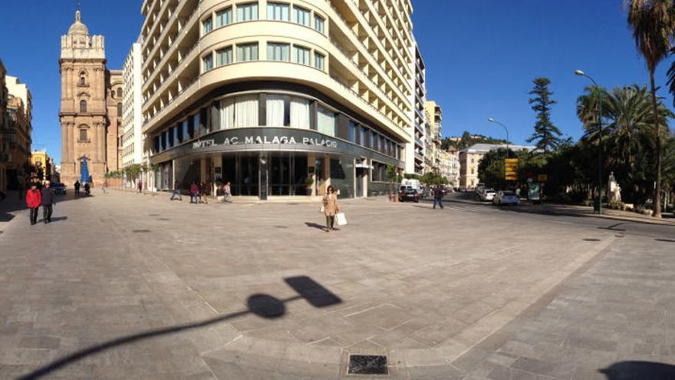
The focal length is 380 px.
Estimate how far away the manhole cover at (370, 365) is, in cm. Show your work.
Edges: (348, 364), (388, 364)
Physical size ≈ 36.9 cm
Size in the image = 388 - 348 = 40 px
Depth = focal length * physical size / size in the image = 380 * 36.9 / 40 = 350.6 cm
